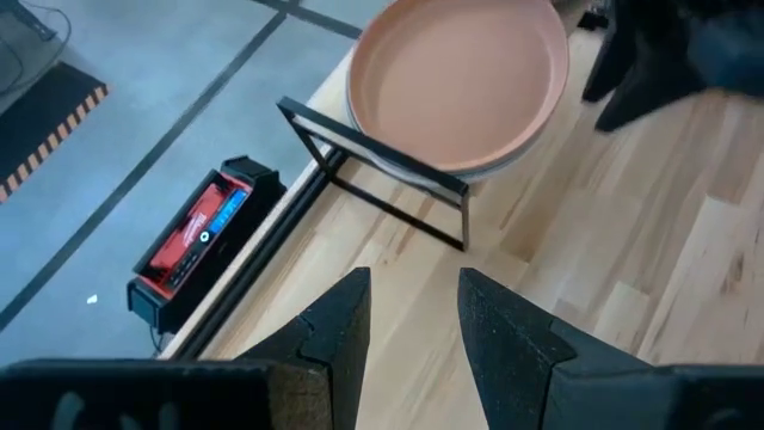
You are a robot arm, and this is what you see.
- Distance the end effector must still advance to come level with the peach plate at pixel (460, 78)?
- 0.278 m
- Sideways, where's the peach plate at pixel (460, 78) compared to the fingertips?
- Right: 0.057 m
